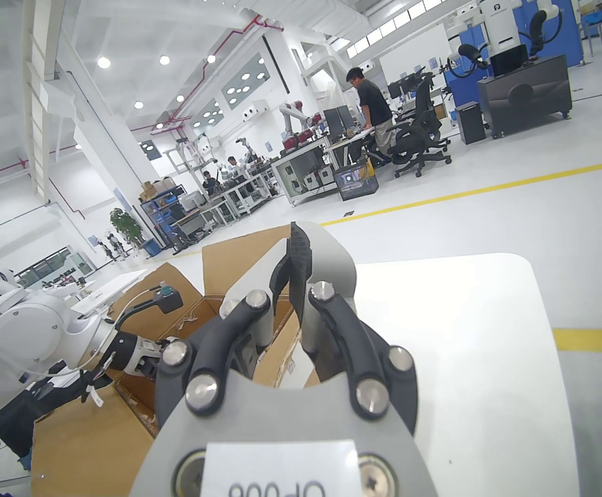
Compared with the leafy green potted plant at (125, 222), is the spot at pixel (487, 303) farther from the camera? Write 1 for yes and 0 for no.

0

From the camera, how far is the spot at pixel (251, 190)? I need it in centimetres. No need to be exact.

523 centimetres.

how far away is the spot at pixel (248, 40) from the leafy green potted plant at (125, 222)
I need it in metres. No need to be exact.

4.88 metres.

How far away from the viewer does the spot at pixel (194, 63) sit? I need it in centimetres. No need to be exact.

504 centimetres.

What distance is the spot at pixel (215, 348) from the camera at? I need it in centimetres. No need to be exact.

7 centimetres.

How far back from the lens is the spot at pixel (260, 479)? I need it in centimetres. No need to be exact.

4 centimetres.

